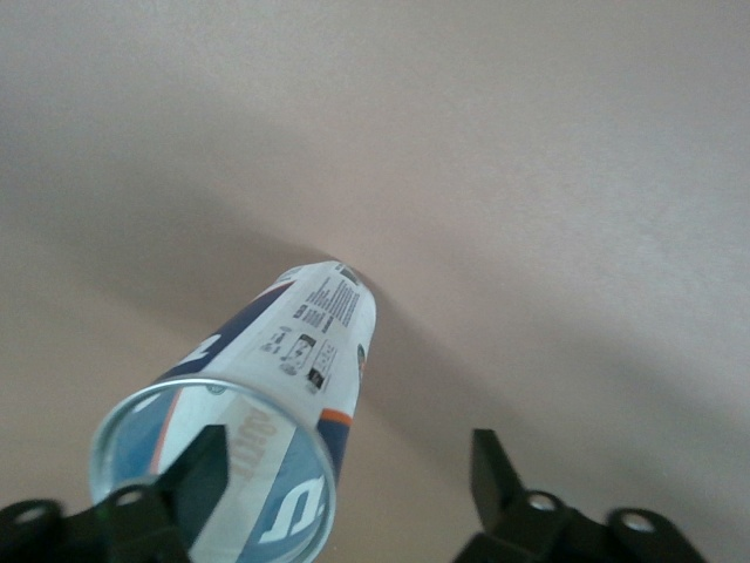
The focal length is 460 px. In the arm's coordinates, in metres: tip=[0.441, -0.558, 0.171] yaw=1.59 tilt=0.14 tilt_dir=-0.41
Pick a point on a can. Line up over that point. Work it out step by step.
Can: at (277, 375)
Where the gripper would land: (350, 458)
Error right in the image ≈ -0.021 m
Error up in the image ≈ 0.035 m
Image right, in the arm's axes = (cos(yaw), sin(yaw)) = (cos(1.59), sin(1.59)) = (-0.019, 1.000)
Image up, in the arm's axes = (-sin(yaw), cos(yaw)) = (-1.000, -0.019)
Move = error right * image right + error up * image up = -0.021 * (-0.019, 1.000) + 0.035 * (-1.000, -0.019) = (-0.035, -0.022) m
Target = tip + move = (0.441, -0.558) + (-0.035, -0.022) = (0.406, -0.580) m
Distance to move = sqrt((-0.035)^2 + (-0.022)^2) = 0.041 m
Lined up already (within 0.02 m)? 0.041 >= 0.02, so no
